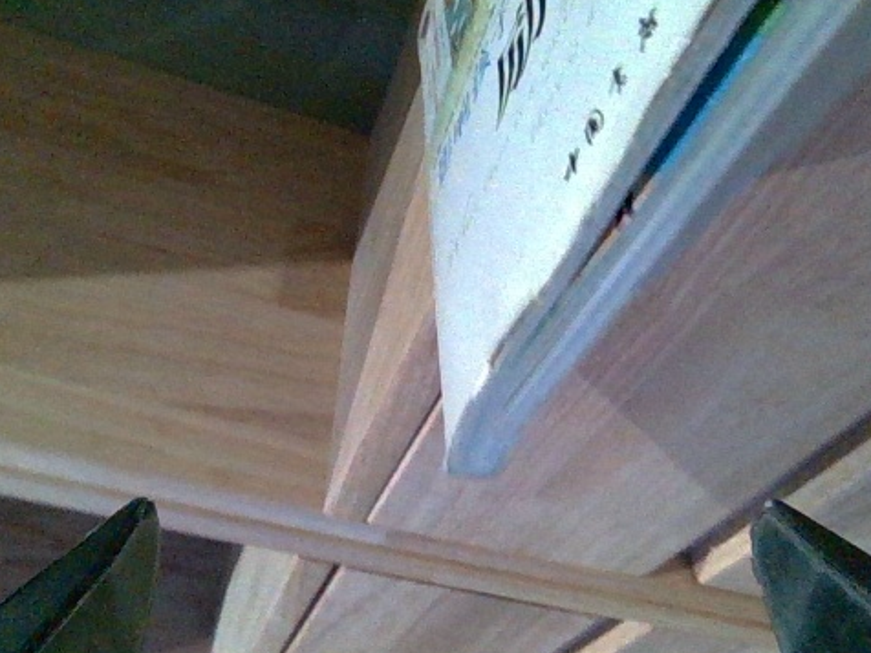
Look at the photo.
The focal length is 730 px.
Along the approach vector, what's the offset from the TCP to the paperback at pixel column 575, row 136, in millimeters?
To be level with the paperback at pixel column 575, row 136, the gripper must still advance 29 mm.
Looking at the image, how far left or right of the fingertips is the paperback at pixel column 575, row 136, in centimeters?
In the left-right direction, the paperback at pixel column 575, row 136 is displaced from the claw by 1.8 cm to the right.
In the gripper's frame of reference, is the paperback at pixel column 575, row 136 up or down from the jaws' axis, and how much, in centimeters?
The up/down offset of the paperback at pixel column 575, row 136 from the tool axis, in the gripper frame, is 4.6 cm up.
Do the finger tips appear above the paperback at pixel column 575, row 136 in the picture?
No.
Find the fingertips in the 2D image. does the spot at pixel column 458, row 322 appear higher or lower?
The spot at pixel column 458, row 322 is higher in the 2D image.
